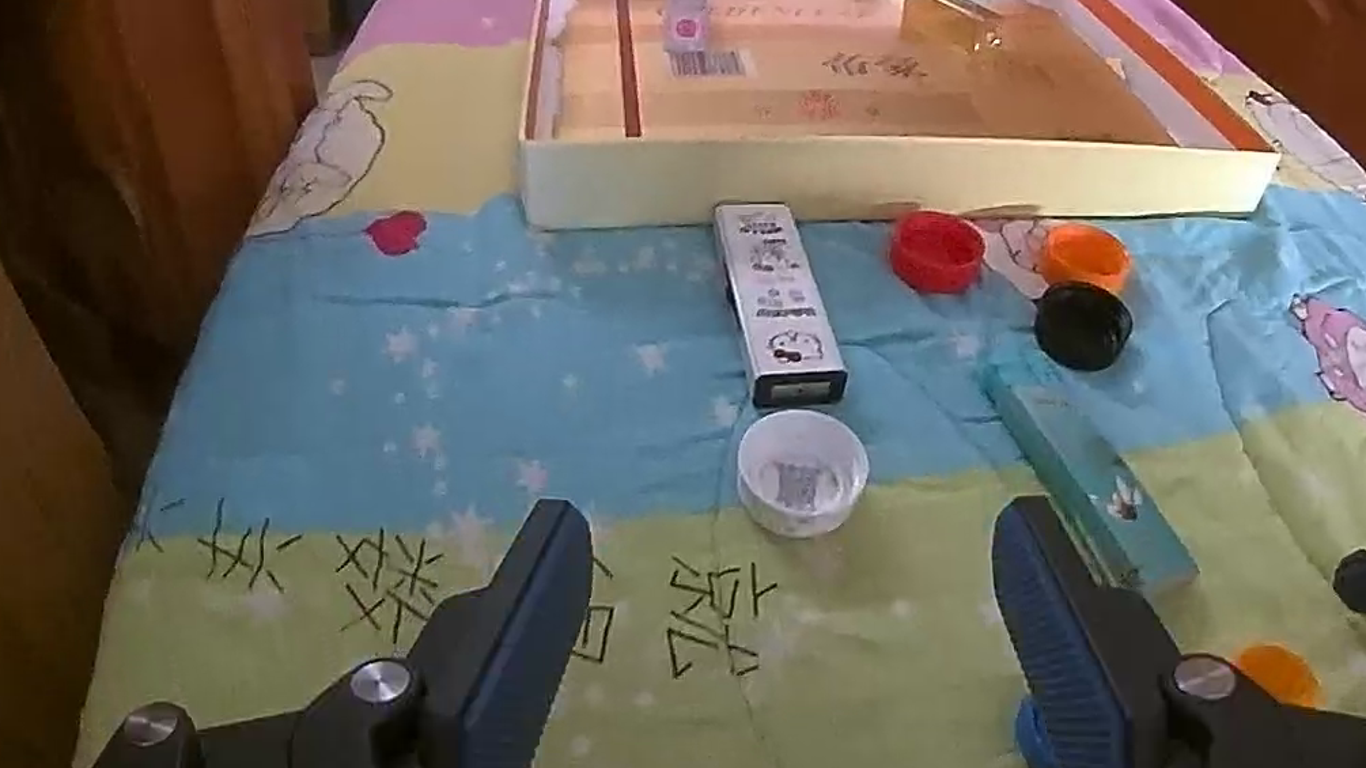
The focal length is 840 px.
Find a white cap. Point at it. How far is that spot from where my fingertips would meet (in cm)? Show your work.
Where the fingertips would meet: at (797, 515), depth: about 13.1 cm
White cap: at (803, 470), depth: about 19.9 cm
Ahead = object depth - fingertip depth = 19.9 - 13.1 = 6.8 cm
Right of the fingertips: about 0.2 cm
Down from the fingertips: about 0.7 cm
Total distance = sqrt(ahead^2 + right^2 + down^2) = sqrt(6.8^2 + 0.2^2 + 0.7^2) = 6.8 cm
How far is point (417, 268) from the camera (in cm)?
23.8
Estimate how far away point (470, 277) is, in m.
0.238
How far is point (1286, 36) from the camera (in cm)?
72.5
